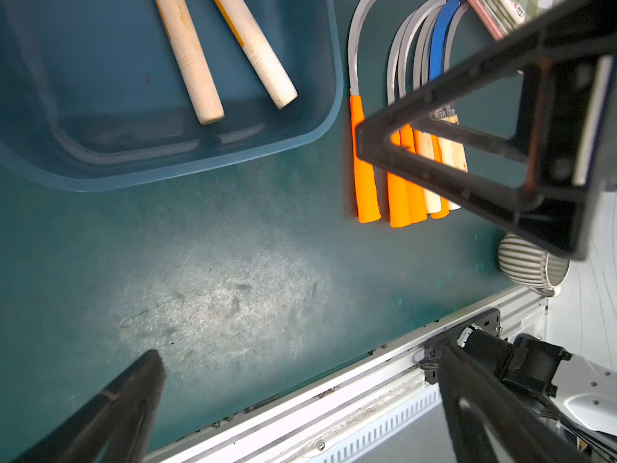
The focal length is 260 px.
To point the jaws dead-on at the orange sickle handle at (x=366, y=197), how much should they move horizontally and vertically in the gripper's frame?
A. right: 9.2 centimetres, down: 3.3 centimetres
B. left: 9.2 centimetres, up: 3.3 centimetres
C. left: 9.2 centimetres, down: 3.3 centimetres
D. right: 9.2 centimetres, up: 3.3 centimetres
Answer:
A
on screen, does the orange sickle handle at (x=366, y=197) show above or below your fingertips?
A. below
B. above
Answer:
B
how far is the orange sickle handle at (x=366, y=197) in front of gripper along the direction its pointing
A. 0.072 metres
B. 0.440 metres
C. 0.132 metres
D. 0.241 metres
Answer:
D
